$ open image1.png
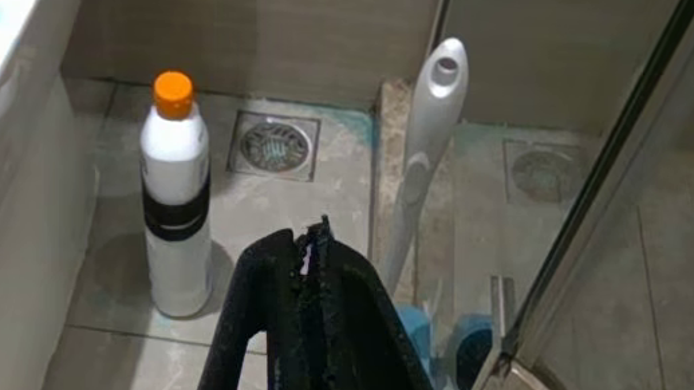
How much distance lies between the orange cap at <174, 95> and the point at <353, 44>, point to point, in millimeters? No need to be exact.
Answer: 349 millimetres or so.
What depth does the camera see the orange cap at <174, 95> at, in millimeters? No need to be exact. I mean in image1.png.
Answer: Depth: 683 millimetres.
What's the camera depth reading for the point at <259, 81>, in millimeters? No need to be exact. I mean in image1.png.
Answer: I'd estimate 1034 millimetres.
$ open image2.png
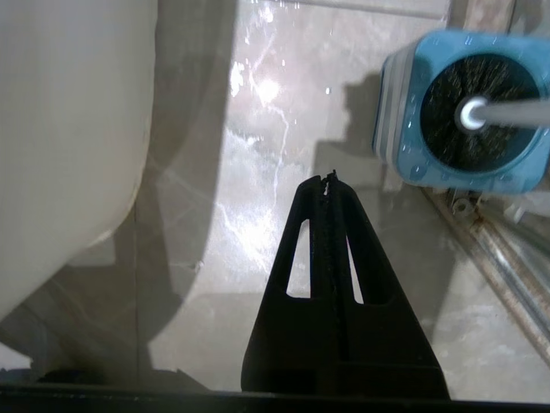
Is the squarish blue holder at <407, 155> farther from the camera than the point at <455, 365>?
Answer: no
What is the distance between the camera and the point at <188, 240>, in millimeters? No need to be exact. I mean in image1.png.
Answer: Around 767 millimetres.
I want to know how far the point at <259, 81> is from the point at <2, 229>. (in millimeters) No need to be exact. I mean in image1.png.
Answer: Around 533 millimetres, point to point.
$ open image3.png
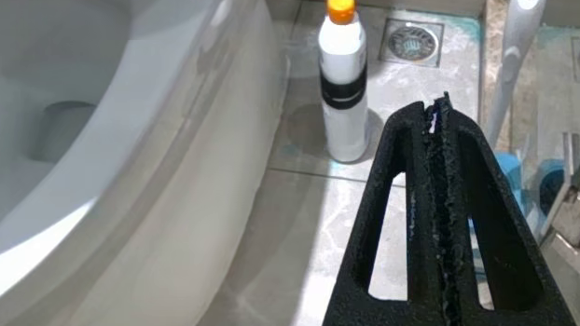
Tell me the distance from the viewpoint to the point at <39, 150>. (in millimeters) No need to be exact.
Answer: It's about 667 millimetres away.
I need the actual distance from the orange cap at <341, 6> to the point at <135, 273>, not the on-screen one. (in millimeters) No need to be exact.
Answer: Just about 355 millimetres.
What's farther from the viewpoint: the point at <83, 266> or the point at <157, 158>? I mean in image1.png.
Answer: The point at <83, 266> is the farther one.
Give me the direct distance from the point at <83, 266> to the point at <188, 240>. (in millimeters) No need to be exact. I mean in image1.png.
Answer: I get 176 millimetres.
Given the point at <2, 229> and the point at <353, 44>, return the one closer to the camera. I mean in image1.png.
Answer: The point at <2, 229> sits closer.
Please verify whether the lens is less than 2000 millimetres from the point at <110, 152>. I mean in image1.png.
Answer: yes
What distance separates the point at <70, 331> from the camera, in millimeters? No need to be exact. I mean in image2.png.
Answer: Its depth is about 517 millimetres.
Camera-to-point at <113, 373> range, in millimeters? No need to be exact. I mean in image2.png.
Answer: Somewhere near 527 millimetres.
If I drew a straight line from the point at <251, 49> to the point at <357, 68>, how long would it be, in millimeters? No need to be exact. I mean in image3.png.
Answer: approx 129 millimetres
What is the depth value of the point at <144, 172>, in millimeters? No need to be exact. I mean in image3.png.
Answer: Somewhere near 449 millimetres.
